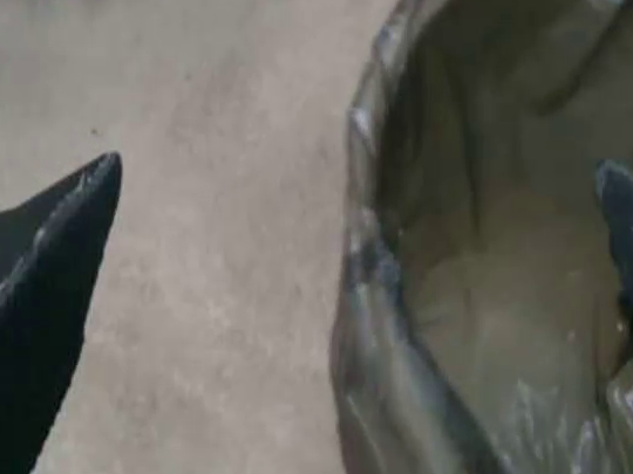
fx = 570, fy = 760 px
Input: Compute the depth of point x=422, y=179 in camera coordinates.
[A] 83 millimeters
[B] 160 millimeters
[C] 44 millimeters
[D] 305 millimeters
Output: D
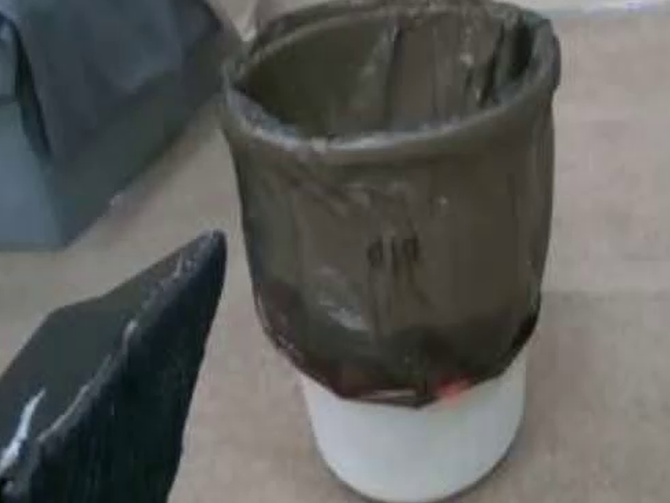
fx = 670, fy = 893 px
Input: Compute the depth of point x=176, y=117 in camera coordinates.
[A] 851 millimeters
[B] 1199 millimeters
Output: B
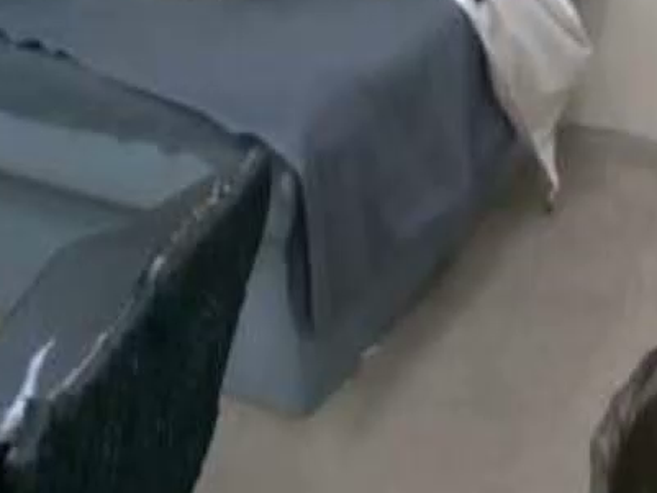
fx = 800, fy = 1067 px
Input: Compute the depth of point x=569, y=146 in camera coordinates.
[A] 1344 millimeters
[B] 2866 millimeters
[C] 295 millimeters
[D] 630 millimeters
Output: A
